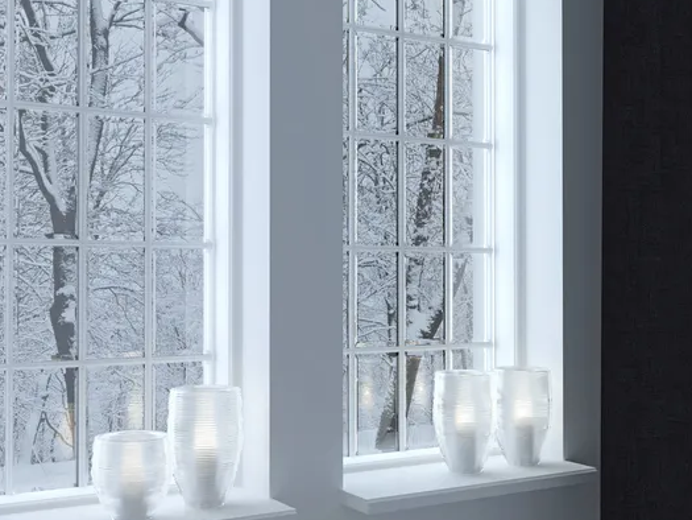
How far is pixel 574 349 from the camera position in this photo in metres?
2.72

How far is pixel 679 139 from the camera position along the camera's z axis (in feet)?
8.63

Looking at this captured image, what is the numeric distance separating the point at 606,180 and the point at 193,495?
5.00 ft

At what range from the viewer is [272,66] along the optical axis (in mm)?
2194

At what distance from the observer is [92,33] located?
2214 mm

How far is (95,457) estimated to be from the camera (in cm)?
200

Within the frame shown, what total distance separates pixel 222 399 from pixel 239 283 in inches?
13.6

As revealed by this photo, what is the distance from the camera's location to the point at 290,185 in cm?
223

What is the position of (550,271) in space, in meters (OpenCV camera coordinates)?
(0.65, 0.04, 2.75)

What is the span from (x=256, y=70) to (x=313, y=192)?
1.14ft

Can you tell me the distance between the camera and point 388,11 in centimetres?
267

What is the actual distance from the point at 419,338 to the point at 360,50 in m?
0.90

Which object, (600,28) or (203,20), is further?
(600,28)

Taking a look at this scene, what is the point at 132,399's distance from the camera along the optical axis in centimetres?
223

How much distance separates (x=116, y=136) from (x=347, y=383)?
3.15 feet

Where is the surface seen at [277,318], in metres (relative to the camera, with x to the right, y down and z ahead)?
(-0.17, 0.15, 2.19)

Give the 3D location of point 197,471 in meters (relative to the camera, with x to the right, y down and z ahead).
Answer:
(-0.36, 0.51, 2.07)

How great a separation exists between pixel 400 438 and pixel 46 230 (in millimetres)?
1205

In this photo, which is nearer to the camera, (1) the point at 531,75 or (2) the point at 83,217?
(2) the point at 83,217

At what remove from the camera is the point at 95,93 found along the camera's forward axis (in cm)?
222

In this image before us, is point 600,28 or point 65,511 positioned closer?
point 65,511
